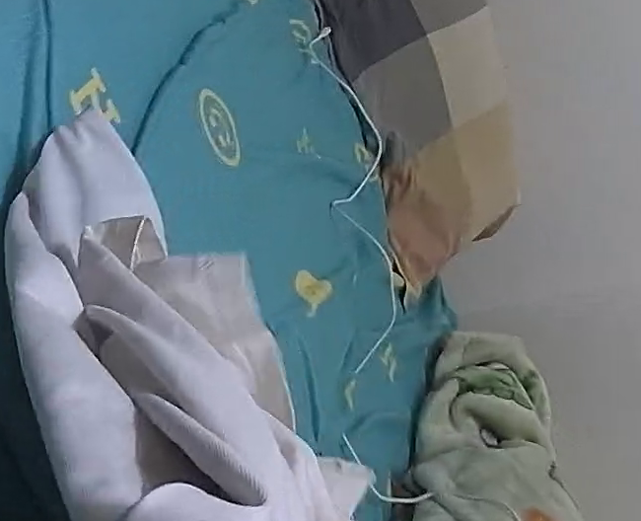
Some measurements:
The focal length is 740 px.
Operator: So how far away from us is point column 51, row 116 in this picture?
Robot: Somewhere near 16.9 in.
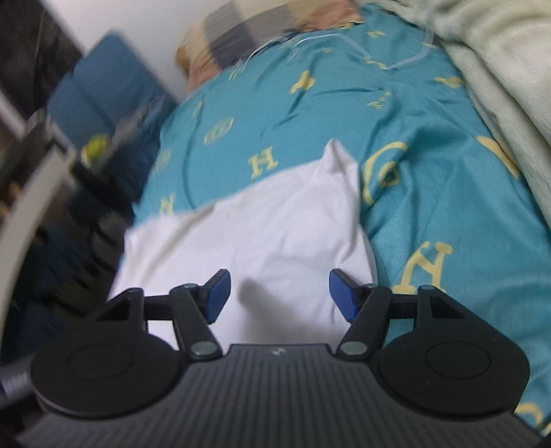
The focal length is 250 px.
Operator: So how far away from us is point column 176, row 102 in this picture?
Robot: Somewhere near 49.8 in.
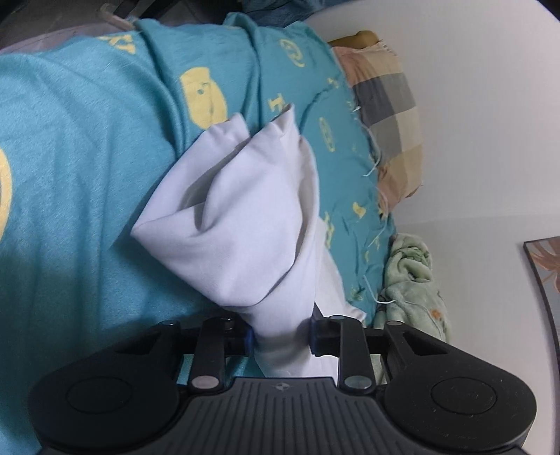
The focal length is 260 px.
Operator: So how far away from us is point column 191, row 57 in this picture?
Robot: Somewhere near 7.5 in.
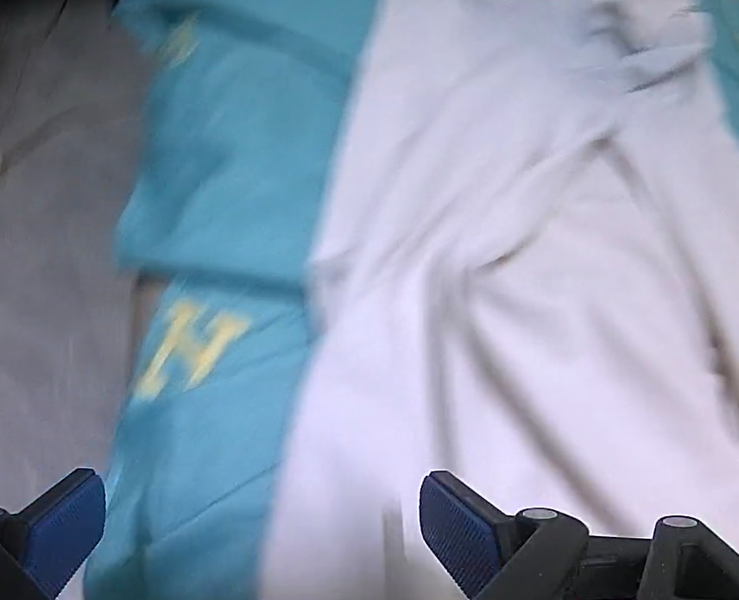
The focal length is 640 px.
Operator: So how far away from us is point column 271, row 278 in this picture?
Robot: Somewhere near 11.7 in.
